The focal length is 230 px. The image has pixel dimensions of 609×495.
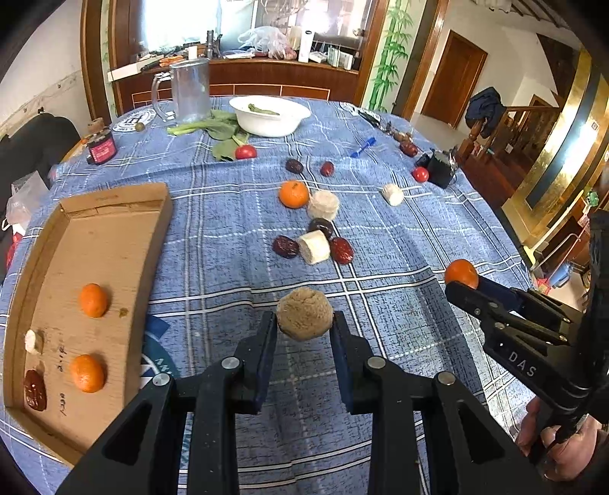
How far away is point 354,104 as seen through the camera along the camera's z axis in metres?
0.850

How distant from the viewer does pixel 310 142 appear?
0.385 metres

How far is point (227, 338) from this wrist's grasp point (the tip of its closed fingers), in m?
0.085

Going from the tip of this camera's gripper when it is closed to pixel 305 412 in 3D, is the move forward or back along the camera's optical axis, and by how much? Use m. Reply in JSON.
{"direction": "forward", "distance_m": 0.022}

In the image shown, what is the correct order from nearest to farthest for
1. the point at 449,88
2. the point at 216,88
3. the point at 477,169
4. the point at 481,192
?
the point at 216,88 → the point at 481,192 → the point at 477,169 → the point at 449,88

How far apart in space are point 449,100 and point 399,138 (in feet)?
15.235

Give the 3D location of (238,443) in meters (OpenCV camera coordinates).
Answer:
(-0.048, 0.138, 0.127)

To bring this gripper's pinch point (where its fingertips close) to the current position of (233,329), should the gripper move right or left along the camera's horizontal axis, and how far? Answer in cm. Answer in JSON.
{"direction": "left", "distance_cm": 5.9}

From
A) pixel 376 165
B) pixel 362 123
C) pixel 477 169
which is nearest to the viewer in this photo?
pixel 376 165

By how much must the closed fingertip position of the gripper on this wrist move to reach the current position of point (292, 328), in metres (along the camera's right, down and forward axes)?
(-0.004, -0.003, -0.031)

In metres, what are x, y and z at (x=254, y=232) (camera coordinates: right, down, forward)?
(-0.052, -0.026, 0.248)

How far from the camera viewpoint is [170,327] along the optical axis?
0.174 m

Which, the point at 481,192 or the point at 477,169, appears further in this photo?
the point at 477,169

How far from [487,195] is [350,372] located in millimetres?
2758

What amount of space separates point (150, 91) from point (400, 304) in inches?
49.49

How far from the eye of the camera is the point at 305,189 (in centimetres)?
26.8

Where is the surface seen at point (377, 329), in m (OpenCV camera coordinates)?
(0.069, 0.069, 0.203)

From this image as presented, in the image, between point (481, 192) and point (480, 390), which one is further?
point (481, 192)

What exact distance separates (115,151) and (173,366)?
0.429 metres

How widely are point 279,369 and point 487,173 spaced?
3.151 m

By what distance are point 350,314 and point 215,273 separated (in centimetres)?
13.3

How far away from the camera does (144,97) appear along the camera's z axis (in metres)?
0.733

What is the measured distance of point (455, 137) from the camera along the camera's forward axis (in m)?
3.153

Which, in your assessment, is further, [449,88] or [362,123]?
[449,88]

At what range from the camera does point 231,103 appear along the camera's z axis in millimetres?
332

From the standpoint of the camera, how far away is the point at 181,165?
0.287 m

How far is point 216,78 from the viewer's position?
70.1 cm
